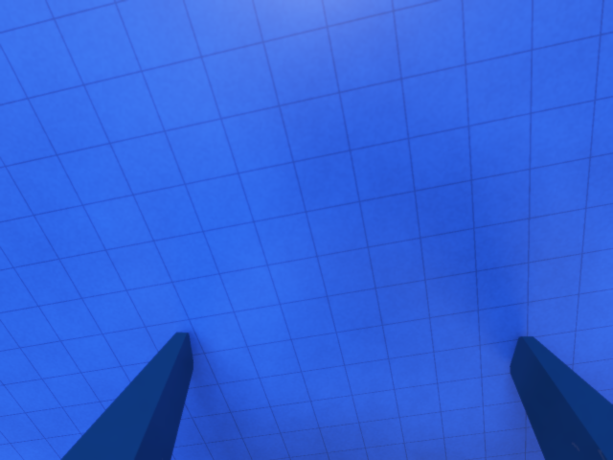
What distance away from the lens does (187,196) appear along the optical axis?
0.294ft

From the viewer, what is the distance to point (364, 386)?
0.115 m

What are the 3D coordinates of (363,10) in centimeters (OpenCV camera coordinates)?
(0.9, -3.5, 7.3)

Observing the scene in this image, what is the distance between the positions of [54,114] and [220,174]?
0.100 ft

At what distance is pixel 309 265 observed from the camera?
0.318ft

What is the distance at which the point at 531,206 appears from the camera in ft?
0.293

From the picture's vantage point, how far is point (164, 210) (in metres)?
0.091

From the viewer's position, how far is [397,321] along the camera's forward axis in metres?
0.104

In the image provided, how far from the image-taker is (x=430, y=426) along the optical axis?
0.122 meters

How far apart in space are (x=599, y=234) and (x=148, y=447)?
0.307 feet

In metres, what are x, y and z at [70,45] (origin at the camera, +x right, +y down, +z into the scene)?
(-0.039, -0.030, 0.076)

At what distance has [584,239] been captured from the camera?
0.093 m

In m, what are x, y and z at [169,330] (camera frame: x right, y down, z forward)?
(-0.032, 0.023, 0.106)

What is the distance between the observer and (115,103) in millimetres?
81

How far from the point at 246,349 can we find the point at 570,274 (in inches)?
2.87
